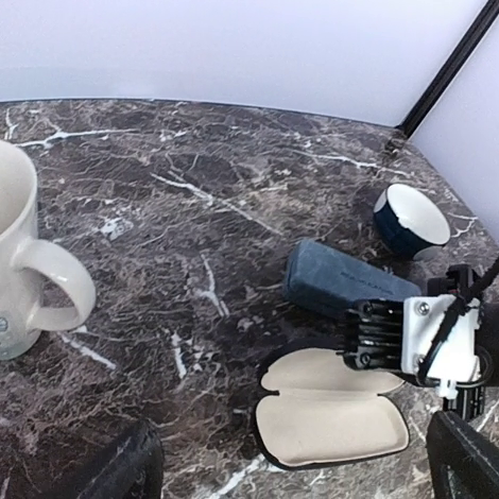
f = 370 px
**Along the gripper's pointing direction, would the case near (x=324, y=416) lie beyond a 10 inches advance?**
no

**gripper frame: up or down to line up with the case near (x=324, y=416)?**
down

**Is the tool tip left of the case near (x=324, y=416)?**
yes

